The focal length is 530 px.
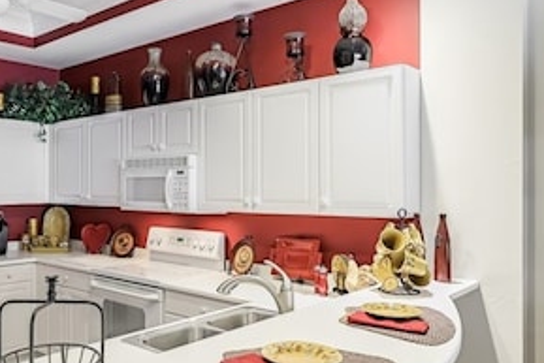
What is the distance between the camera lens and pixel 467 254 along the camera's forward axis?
279cm

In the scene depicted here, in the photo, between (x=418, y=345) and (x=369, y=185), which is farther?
(x=369, y=185)

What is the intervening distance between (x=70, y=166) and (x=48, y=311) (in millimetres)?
1263

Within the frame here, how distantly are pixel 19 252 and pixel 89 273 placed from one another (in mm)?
1089

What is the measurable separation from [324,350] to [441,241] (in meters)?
1.49

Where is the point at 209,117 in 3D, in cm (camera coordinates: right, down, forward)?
(-44, -43, 354)

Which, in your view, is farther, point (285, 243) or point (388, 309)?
point (285, 243)

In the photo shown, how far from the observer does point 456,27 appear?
9.38 ft

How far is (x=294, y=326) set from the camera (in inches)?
73.1

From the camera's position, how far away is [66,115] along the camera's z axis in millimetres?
4584

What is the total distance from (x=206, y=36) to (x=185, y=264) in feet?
5.60

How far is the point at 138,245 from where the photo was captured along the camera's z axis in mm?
4349

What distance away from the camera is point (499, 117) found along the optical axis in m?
2.73

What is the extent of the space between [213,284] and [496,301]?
1512 millimetres

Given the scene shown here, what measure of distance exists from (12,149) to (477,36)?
11.8 ft

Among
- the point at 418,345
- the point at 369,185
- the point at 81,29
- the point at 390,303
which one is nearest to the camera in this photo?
the point at 418,345

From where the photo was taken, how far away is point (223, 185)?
3.49 metres

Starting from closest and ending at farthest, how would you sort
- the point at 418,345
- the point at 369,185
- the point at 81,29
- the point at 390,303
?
the point at 418,345 → the point at 390,303 → the point at 369,185 → the point at 81,29

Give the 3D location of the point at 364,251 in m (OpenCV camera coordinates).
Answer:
(0.51, 0.41, 3.25)

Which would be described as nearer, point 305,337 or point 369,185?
point 305,337

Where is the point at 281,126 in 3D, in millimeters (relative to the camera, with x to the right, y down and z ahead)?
(30, -319, 3214)

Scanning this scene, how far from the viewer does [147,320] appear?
3357 mm

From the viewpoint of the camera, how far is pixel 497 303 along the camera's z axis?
2.71 m
